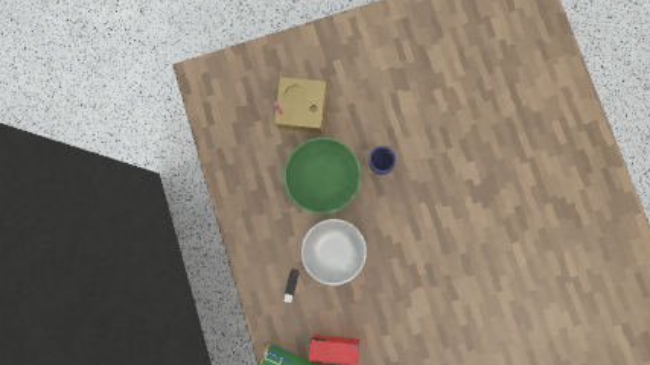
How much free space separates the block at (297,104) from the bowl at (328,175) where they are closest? 2 centimeters.
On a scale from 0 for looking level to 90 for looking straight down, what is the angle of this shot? 83 degrees.
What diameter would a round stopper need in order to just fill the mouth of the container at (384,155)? 4 centimeters.
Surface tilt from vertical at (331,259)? 89 degrees.
